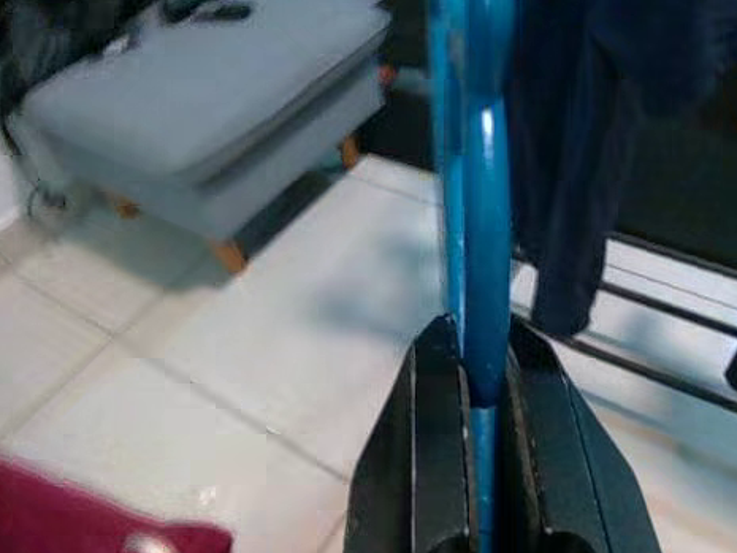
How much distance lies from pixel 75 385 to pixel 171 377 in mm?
160

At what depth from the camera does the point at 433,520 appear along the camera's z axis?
2.57 inches

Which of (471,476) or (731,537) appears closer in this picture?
(471,476)

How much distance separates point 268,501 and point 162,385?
273mm

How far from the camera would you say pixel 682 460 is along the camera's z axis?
79.0cm

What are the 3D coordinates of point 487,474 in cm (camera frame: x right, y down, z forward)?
(1.5, 2.4, 7.9)

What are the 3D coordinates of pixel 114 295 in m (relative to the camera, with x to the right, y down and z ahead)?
(-0.459, 0.032, 1.192)

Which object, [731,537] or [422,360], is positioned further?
[731,537]

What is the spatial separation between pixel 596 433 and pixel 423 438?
0.87 inches

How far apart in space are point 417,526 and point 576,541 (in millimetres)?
16

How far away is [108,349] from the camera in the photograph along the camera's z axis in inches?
43.47

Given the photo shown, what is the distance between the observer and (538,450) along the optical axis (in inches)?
2.85

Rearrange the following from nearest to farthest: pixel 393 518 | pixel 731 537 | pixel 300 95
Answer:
pixel 393 518 < pixel 731 537 < pixel 300 95

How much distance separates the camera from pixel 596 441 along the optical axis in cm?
7.6

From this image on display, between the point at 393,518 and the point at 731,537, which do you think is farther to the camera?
the point at 731,537

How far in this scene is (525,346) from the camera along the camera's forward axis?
8.6 cm

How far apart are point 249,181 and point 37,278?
472mm

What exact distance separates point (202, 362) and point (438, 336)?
3.318ft

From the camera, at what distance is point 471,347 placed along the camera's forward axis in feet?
0.271

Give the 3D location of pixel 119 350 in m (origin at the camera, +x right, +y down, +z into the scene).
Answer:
(-0.413, 0.121, 1.097)

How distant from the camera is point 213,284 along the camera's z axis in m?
1.172

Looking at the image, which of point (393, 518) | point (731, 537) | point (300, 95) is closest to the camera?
point (393, 518)

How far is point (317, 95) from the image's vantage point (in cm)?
118.4
